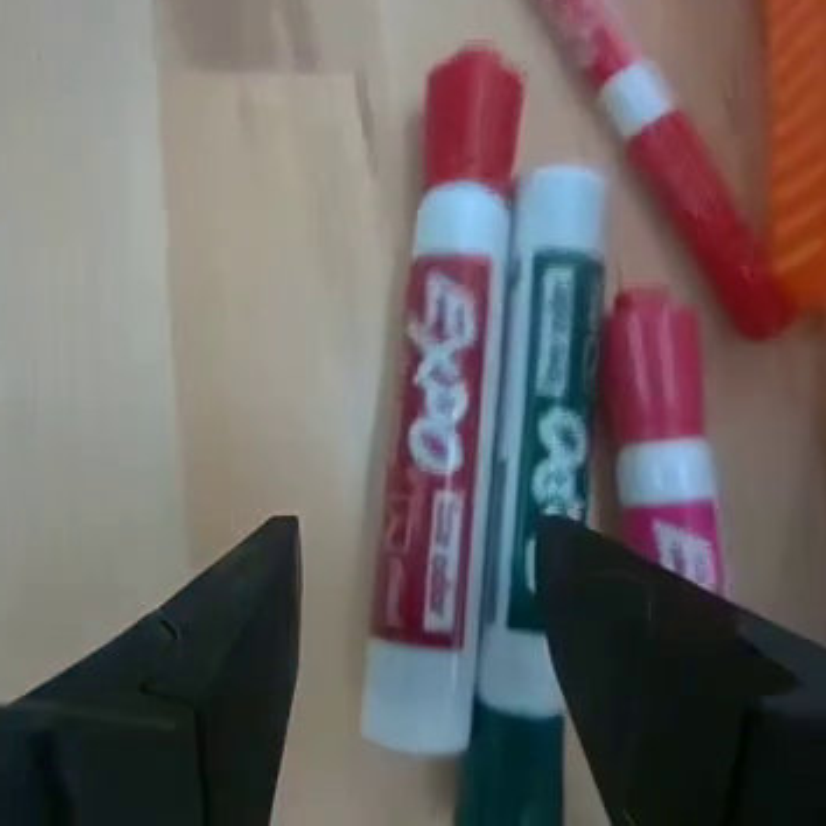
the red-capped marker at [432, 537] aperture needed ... 0.6 in
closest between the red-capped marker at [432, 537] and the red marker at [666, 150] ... the red-capped marker
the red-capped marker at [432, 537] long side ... 4.7 in
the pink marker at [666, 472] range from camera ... 5.1 in
